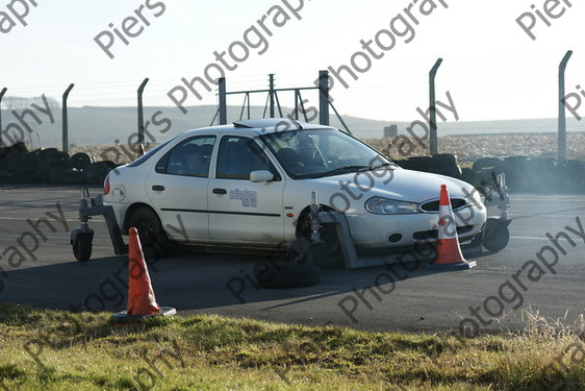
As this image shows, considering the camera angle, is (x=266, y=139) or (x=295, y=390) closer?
(x=295, y=390)

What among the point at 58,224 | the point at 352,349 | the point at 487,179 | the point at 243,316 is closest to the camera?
the point at 352,349

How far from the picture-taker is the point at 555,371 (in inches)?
216

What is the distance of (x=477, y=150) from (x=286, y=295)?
2984 cm

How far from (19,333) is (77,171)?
17.6 meters

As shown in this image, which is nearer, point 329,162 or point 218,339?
point 218,339

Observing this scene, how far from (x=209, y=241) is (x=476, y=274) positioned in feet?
10.3

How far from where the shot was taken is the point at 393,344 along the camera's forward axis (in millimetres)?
6585

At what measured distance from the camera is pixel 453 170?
19.4 metres

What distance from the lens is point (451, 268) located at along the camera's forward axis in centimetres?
989

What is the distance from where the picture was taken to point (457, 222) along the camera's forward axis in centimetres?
1029

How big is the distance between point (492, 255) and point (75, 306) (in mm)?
4639

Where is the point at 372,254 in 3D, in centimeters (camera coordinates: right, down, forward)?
(84, 62, 1019)

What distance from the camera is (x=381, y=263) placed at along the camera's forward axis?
10016 mm

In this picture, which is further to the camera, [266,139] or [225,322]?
[266,139]

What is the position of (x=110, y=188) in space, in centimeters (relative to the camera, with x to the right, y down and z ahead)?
(-224, -9, 1194)

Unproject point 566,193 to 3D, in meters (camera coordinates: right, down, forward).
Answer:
(5.18, -0.04, 18.37)

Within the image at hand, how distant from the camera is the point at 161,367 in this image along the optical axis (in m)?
6.25

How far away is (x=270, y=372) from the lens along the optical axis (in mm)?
6087

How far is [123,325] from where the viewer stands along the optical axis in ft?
25.2

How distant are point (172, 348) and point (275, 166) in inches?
160

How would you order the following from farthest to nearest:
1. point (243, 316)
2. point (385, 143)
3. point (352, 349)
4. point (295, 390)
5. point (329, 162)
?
point (385, 143) → point (329, 162) → point (243, 316) → point (352, 349) → point (295, 390)

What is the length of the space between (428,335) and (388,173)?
3993 mm
